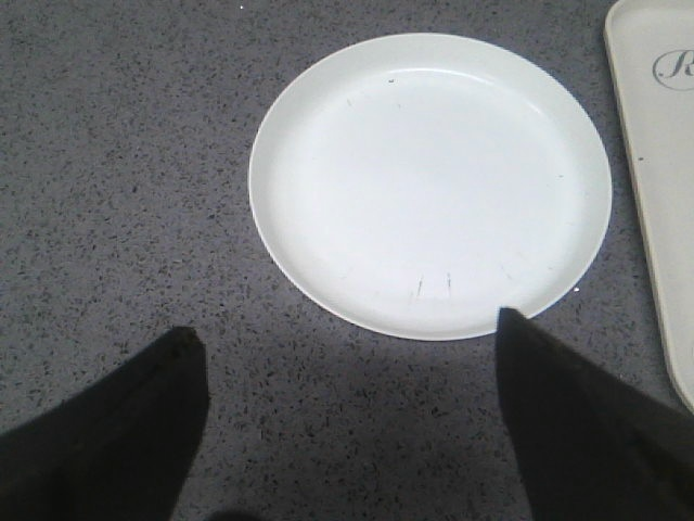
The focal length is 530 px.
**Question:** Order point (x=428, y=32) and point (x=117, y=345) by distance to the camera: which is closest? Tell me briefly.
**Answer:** point (x=117, y=345)

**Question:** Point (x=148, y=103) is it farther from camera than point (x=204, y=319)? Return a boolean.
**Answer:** True

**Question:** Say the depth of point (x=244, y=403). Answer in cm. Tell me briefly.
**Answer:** Approximately 24.5 cm.

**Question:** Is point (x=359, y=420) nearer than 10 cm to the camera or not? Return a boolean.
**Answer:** False

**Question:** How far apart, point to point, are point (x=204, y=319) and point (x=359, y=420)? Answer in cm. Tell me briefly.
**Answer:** Looks like 9.0 cm.

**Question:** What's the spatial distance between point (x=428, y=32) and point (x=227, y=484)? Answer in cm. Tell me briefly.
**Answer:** About 28.7 cm, straight-line.

